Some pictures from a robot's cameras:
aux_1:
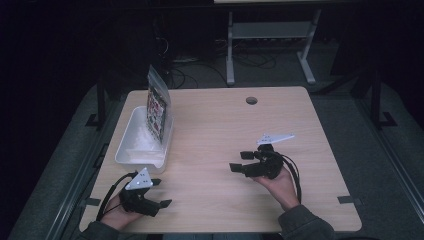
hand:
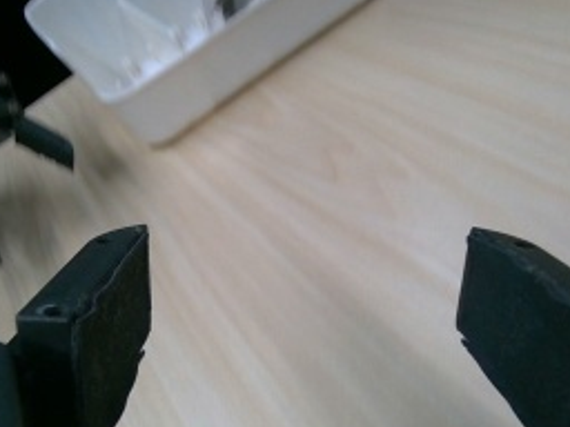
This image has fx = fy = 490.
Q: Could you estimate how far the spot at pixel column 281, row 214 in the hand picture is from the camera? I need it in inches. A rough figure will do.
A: 10 inches
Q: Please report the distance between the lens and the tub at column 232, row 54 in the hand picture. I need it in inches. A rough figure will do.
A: 13 inches
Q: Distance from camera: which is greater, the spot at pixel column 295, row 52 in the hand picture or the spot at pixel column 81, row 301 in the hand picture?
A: the spot at pixel column 295, row 52 in the hand picture
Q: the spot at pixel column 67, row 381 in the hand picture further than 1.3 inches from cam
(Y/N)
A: Y
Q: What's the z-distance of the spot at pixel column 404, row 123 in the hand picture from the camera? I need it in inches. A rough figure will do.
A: 10 inches
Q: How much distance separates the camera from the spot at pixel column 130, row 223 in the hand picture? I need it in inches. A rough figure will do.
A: 11 inches
